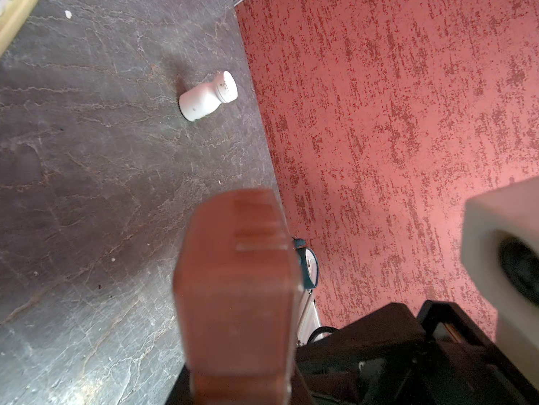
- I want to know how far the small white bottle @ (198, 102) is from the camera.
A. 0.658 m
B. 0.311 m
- B
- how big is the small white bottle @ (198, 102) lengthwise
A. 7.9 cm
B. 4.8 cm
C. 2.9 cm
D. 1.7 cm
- A
